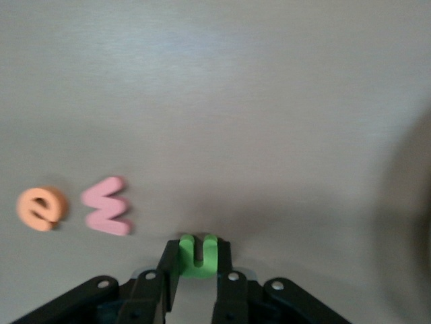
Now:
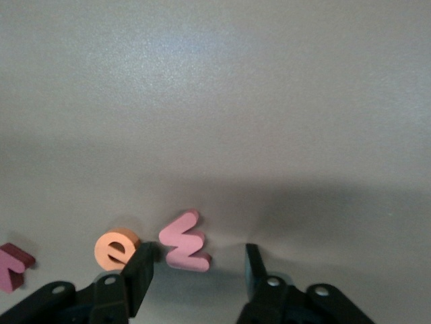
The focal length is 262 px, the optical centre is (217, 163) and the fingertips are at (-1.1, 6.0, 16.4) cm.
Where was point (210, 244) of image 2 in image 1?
[133, 210]
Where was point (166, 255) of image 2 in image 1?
[86, 215]
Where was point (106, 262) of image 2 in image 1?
[29, 217]
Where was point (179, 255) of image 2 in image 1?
[98, 217]
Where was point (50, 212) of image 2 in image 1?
out of view
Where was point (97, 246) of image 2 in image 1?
[21, 200]
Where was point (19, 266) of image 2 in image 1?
out of view
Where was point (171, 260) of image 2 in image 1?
[89, 221]
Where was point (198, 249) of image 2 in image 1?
[119, 213]
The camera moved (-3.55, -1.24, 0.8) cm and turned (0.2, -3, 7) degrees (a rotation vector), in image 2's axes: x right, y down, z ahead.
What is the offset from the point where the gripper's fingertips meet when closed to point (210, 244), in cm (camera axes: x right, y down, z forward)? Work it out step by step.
Match in image 1: (133, 210)
Lens distortion: small
With the camera's turn undone = (133, 210) rotated by (-0.2, 3, -7) degrees = (154, 219)
Disparity in x = 154 - 210 = -56 px
Pixels from centre = 154 - 217 = -63 px
Depth = (focal length * move right - pixels from centre * move ahead) / disparity = (262 * (-3.55) - (-63) * 0.8) / (-56) = (-930.1 - (-50.4)) / (-56) = -879.7 / (-56) = 15.7 cm
Right of the camera = (x - centre x) * depth / focal length = (210 - 217) * 15.7 / 262 = -0.4 cm
Down from the camera = (y - centre y) * depth / focal length = (244 - 163) * 15.7 / 262 = 4.9 cm
From the fingertips = (right, down, depth) - fingertips = (-0.4, 4.9, 15.7) - (-1.1, 6.0, 16.4) = (0.7, -1.1, -0.7) cm
If I closed now, would that point be between the fingertips? maybe
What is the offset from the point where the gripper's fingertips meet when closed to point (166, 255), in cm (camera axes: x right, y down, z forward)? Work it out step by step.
Match in image 1: (86, 215)
Lens distortion: small
With the camera's turn undone = (86, 215) rotated by (-0.2, 3, -7) degrees = (110, 229)
Disparity in x = 110 - 166 = -56 px
Pixels from centre = 110 - 217 = -107 px
Depth = (focal length * move right - pixels from centre * move ahead) / disparity = (262 * (-3.55) - (-107) * 0.8) / (-56) = (-930.1 - (-85.6)) / (-56) = -844.5 / (-56) = 15.1 cm
Right of the camera = (x - centre x) * depth / focal length = (166 - 217) * 15.1 / 262 = -2.9 cm
Down from the camera = (y - centre y) * depth / focal length = (255 - 163) * 15.1 / 262 = 5.3 cm
From the fingertips = (right, down, depth) - fingertips = (-2.9, 5.3, 15.1) - (-1.1, 6.0, 16.4) = (-1.8, -0.7, -1.3) cm
If I closed now, would that point be between the fingertips? yes
